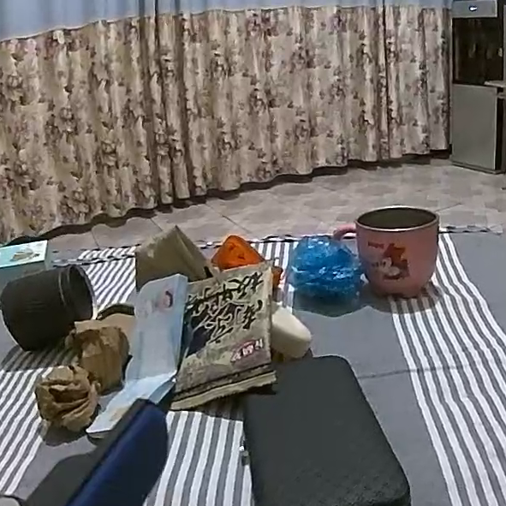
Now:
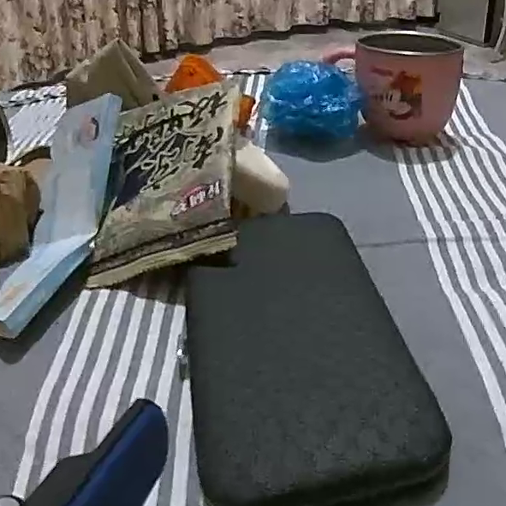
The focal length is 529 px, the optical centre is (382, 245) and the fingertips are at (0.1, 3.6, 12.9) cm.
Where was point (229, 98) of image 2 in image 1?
[265, 278]
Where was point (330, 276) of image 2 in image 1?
[338, 398]
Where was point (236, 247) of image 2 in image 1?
[276, 382]
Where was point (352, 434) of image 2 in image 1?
[348, 487]
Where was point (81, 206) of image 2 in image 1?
[163, 354]
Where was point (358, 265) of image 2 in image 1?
[358, 391]
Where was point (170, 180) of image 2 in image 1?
[227, 337]
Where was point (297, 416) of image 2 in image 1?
[315, 479]
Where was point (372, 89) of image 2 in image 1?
[370, 258]
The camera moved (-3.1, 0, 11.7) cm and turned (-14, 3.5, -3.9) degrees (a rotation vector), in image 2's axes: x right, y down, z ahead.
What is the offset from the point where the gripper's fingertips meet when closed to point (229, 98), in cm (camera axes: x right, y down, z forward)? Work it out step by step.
Same point in image 1: (265, 278)
Lens distortion: too large to triangulate
Estimated depth ≈ 26.1 cm
Right of the camera ≈ -8.0 cm
Down from the camera ≈ -7.7 cm
From the fingertips = (right, down, depth) − fingertips = (-8.0, -7.7, 26.1) − (0.1, 3.6, 12.9) = (-8.1, -11.3, 13.2) cm
Is that point where the fingertips would close? no
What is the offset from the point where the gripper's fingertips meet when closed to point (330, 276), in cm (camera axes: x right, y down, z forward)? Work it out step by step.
Same point in image 1: (338, 398)
Lens distortion: too large to triangulate
Estimated depth ≈ 22.2 cm
Right of the camera = (x − centre x) × depth ÷ focal length = (330 − 382) × 22.2 ÷ 529 = -2.2 cm
Down from the camera = (y − centre y) × depth ÷ focal length = (276 − 245) × 22.2 ÷ 529 = 1.3 cm
From the fingertips = (right, down, depth) − fingertips = (-2.2, 1.3, 22.2) − (0.1, 3.6, 12.9) = (-2.3, -2.3, 9.3) cm
Is that point where the fingertips would close? no
